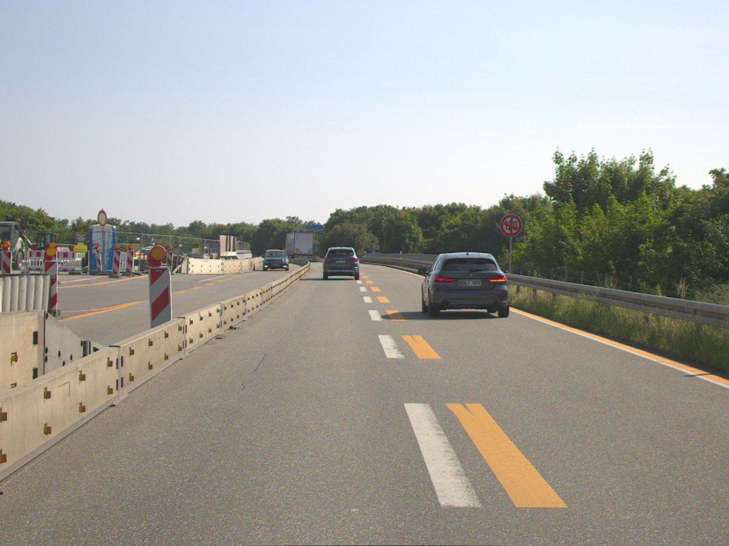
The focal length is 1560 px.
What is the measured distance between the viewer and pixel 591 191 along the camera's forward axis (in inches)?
2736

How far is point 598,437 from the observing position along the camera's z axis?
12.8m

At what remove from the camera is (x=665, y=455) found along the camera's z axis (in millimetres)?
11726

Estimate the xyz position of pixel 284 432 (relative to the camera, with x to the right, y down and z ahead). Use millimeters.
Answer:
(-654, 1309, 12884)

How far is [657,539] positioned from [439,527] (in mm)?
1185

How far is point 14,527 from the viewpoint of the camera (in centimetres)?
832

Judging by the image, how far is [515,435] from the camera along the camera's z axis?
1272cm

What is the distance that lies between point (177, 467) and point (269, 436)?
183 centimetres

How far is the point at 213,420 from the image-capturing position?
534 inches

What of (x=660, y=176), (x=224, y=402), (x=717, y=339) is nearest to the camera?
(x=224, y=402)

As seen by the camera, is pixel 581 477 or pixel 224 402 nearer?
pixel 581 477

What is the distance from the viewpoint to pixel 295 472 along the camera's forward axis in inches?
414

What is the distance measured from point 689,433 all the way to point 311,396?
424 centimetres

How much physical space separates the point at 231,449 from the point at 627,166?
5906 cm

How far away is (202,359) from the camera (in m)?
20.5

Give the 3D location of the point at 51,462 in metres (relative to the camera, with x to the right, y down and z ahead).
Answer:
(-2.19, 1.32, 10.97)

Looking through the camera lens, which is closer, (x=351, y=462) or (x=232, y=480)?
(x=232, y=480)

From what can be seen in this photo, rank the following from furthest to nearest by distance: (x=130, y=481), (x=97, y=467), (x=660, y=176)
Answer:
1. (x=660, y=176)
2. (x=97, y=467)
3. (x=130, y=481)

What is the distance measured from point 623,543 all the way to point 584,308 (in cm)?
2461

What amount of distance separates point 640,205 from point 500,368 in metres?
38.6

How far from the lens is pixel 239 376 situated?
18.1m

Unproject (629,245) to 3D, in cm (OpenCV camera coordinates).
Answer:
(972, -100, 5710)
